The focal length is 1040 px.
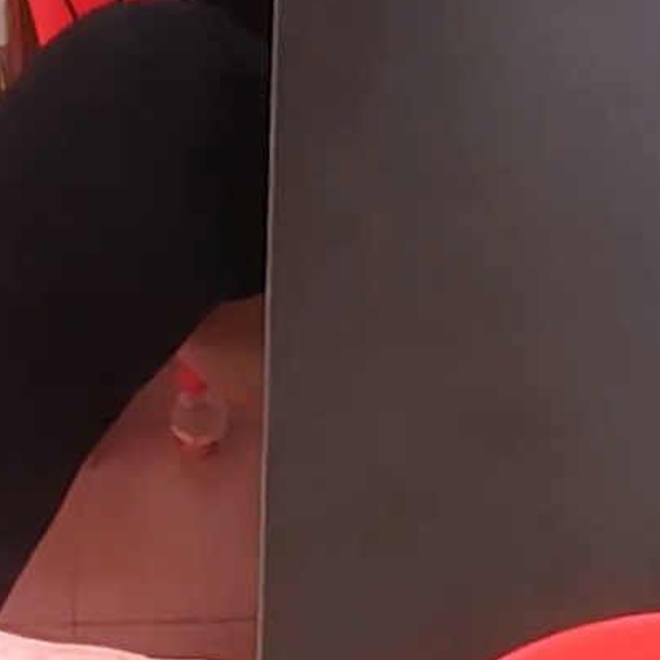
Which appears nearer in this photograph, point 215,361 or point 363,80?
point 363,80

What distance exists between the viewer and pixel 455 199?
36.1 centimetres

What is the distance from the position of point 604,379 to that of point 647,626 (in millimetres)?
86

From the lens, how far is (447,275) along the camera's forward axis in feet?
1.15

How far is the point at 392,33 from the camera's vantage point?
15.46 inches

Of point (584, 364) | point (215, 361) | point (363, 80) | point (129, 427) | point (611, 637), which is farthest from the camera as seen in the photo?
point (129, 427)

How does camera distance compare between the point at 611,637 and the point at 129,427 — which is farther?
the point at 129,427

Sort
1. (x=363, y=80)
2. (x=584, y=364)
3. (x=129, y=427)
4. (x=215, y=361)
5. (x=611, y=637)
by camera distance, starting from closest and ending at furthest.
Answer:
1. (x=611, y=637)
2. (x=584, y=364)
3. (x=363, y=80)
4. (x=215, y=361)
5. (x=129, y=427)

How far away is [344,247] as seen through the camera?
350 mm

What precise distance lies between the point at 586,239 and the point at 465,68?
0.08 m

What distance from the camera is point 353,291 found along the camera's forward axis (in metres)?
0.35

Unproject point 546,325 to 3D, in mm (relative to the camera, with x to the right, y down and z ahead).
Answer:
(69, -1, 346)

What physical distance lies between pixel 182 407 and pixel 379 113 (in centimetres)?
67.5

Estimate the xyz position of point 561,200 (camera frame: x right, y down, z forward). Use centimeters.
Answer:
(7.7, -4.3, 36.2)

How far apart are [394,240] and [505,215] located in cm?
3.8

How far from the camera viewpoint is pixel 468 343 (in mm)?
344

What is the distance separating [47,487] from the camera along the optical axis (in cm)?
50.9

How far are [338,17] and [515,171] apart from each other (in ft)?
0.30

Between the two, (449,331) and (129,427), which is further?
(129,427)

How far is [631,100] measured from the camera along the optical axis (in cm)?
37.4

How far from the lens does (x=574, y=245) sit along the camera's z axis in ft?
1.17

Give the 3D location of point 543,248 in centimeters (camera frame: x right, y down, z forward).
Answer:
(7.0, -2.6, 35.7)

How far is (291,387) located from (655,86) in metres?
0.16
